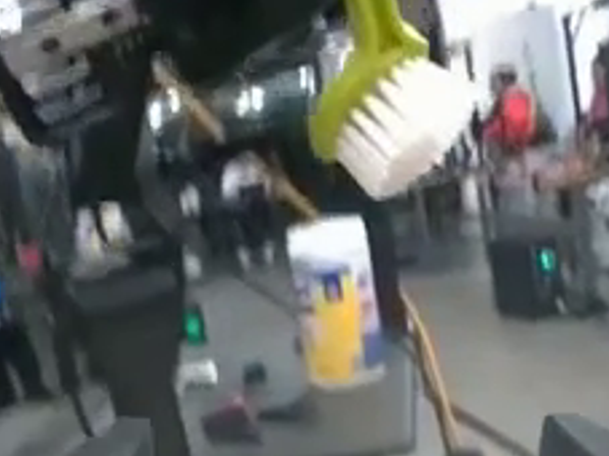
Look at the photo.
Query: Distance of the surface at (178, 41) from the lens? Reply in plain English.
Result: Seen from the camera, the surface at (178, 41) lies at a depth of 0.27 m.
Query: Give me the depth of the surface at (596, 342). Reply in plain English.
Result: The estimated depth of the surface at (596, 342) from the camera is 4.58 m.
Query: Depth to the surface at (564, 6), please. Reply in plain English.
Result: The range from the camera to the surface at (564, 6) is 5.31 m.
Query: How far away from the viewer does the surface at (543, 215) sit? Reply in plain English.
Result: The surface at (543, 215) has a depth from the camera of 5.49 m.
Query: What's farther from the viewpoint: the surface at (468, 336) or the surface at (105, 352)? Reply in plain English.
Result: Seen from the camera, of the surface at (468, 336) and the surface at (105, 352) the further one is the surface at (468, 336).
Query: Can you tell how far the surface at (250, 71) is from the camera? Reply in plain English.
Result: From where the picture was taken, the surface at (250, 71) is about 0.27 m away.
